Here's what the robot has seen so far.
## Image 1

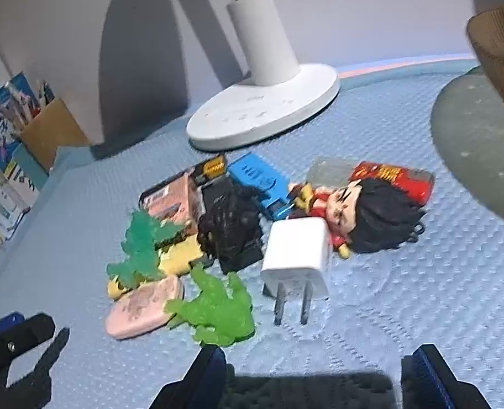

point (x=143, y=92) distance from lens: 18.9 inches
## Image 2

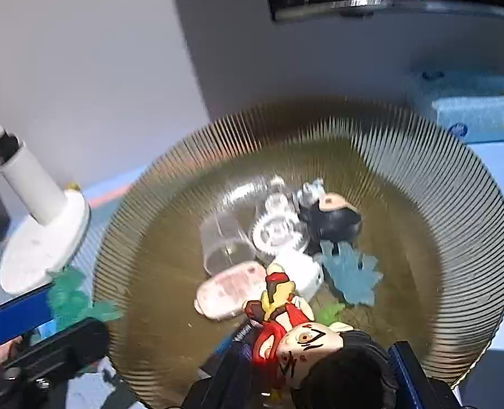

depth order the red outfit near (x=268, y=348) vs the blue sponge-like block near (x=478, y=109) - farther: the blue sponge-like block
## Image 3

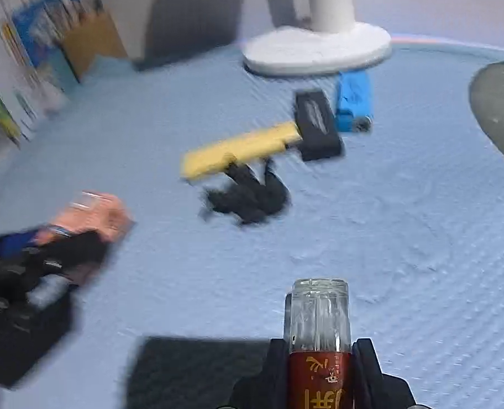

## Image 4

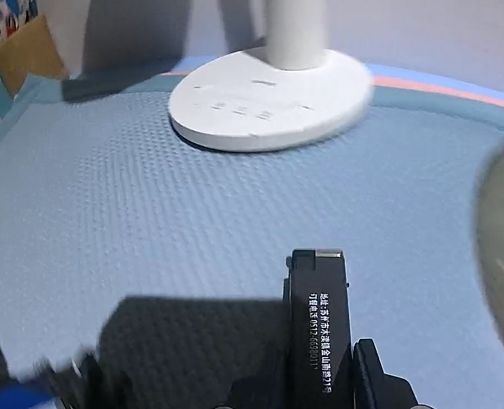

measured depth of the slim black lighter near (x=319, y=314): 5.0 inches
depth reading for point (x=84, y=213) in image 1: 13.6 inches
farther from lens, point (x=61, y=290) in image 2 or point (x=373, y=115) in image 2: point (x=373, y=115) in image 2
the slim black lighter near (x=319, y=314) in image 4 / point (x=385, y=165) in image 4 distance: 4.2 inches
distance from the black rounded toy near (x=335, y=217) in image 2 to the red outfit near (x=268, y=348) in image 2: 5.8 inches
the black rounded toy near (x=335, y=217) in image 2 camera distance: 9.3 inches
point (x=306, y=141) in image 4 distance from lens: 8.2 inches
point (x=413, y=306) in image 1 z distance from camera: 5.0 inches
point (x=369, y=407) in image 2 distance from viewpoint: 3.2 inches
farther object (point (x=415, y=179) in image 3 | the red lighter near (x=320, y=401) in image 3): point (x=415, y=179) in image 3
